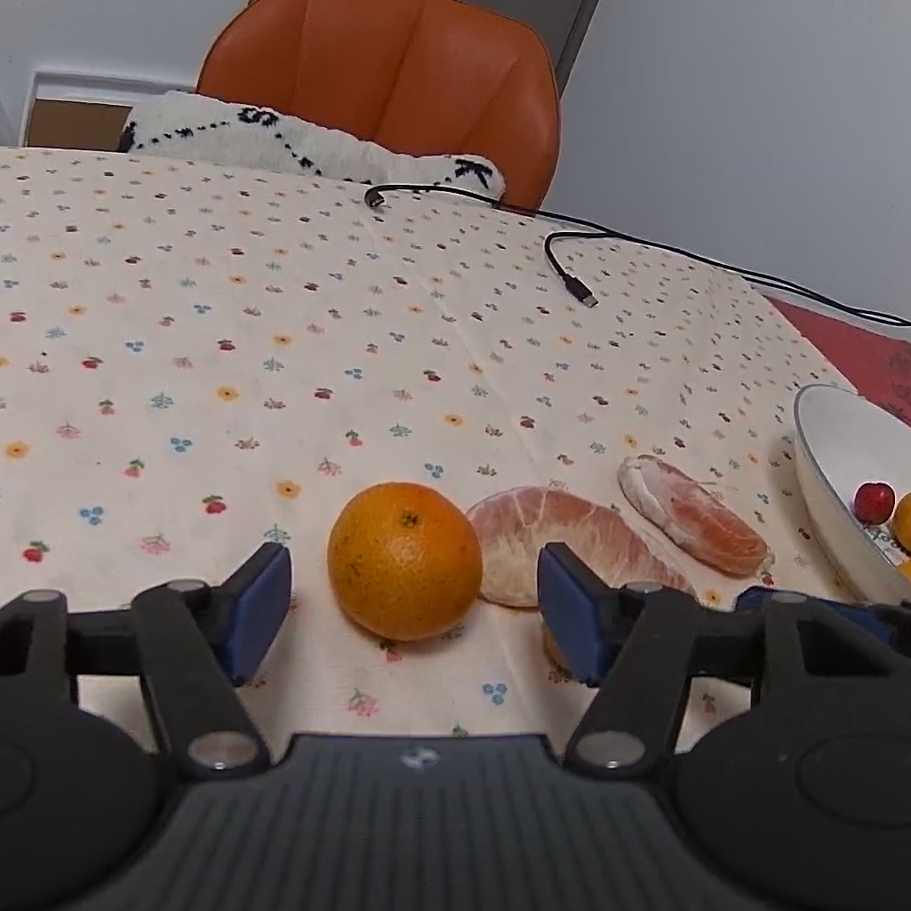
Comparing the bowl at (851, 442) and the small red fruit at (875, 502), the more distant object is the bowl.
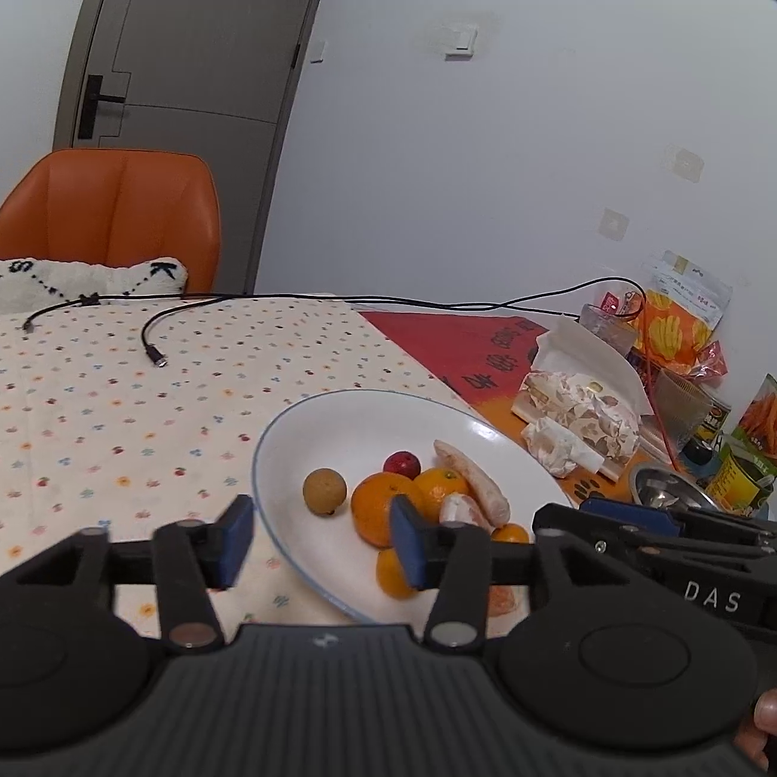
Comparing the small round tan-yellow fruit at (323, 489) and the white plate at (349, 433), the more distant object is the white plate.
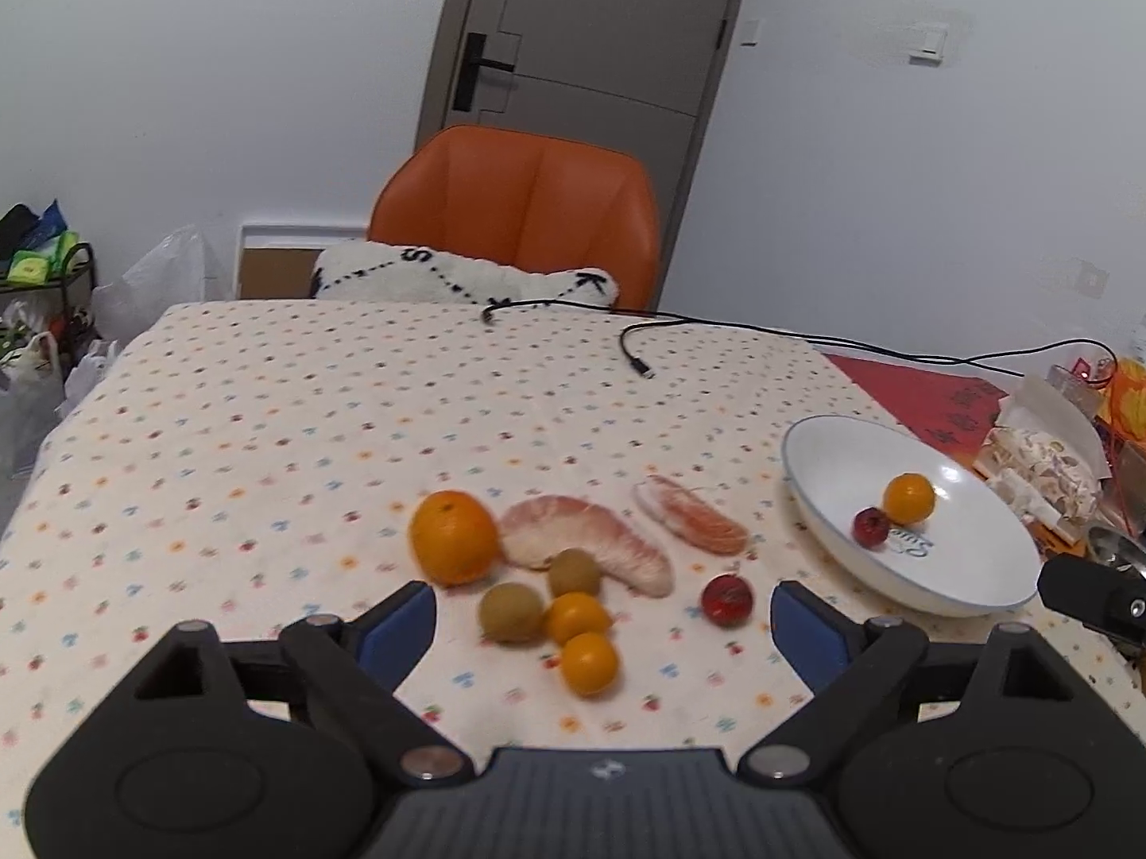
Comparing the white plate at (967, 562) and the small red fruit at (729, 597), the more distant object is the white plate.
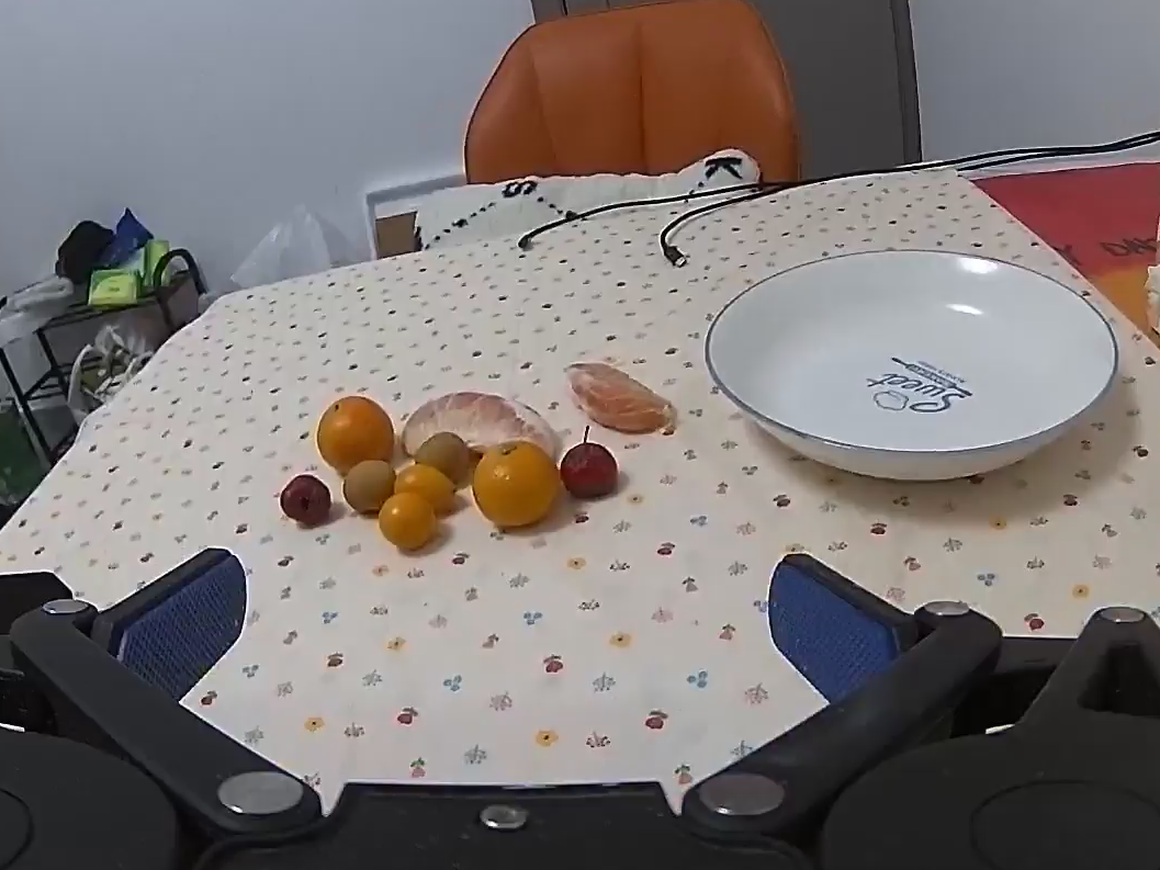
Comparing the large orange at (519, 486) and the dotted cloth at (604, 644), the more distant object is the large orange.
